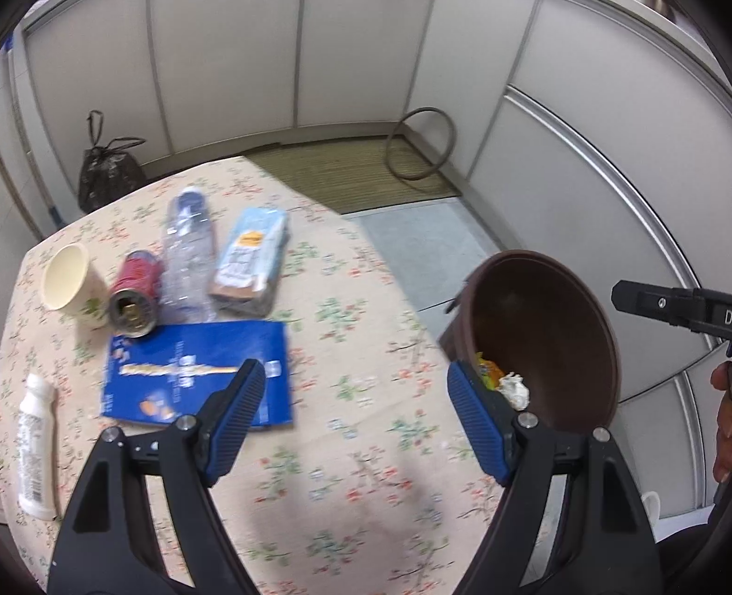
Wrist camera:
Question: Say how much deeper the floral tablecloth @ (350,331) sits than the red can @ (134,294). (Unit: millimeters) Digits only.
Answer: 92

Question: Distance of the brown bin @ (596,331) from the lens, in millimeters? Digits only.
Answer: 307

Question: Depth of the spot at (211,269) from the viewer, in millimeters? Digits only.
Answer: 242

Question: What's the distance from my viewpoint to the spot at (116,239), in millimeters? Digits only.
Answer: 268

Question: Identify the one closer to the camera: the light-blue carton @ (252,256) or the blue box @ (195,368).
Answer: blue box

